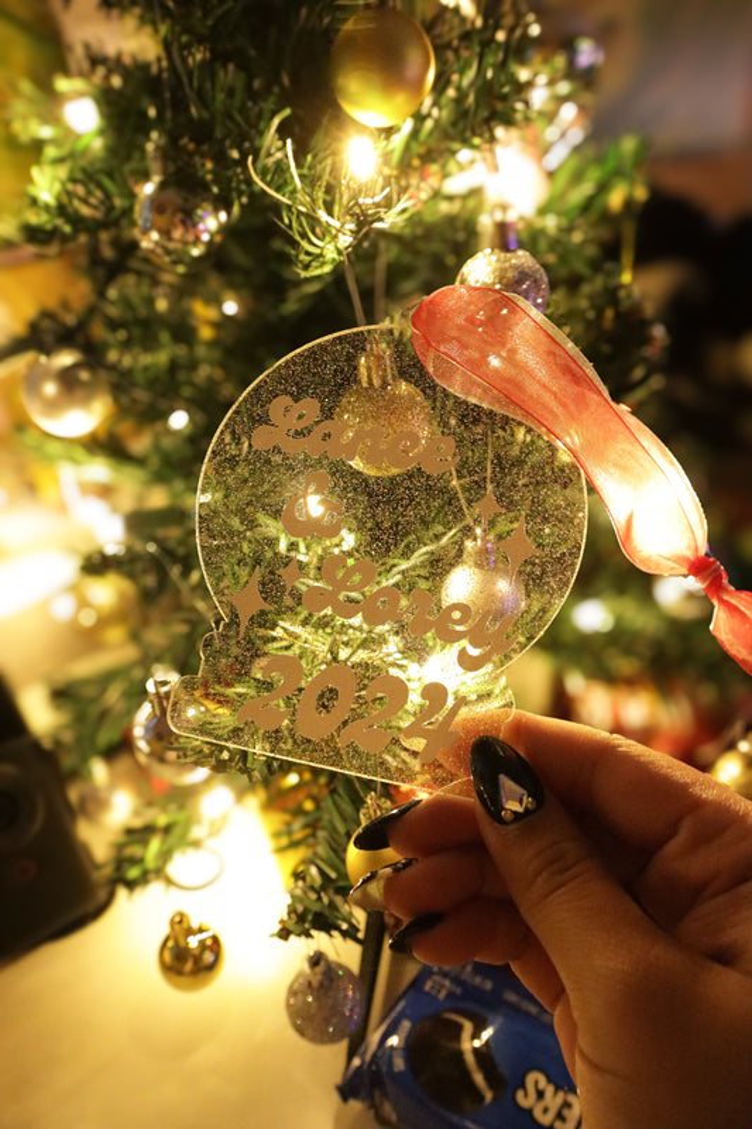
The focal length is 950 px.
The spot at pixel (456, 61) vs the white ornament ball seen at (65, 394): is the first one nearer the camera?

Yes.

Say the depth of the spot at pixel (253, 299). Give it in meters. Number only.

0.39

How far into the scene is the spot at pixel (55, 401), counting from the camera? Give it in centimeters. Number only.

37

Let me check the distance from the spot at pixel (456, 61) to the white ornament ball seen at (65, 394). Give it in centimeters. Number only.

19

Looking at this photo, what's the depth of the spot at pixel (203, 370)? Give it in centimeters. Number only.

41

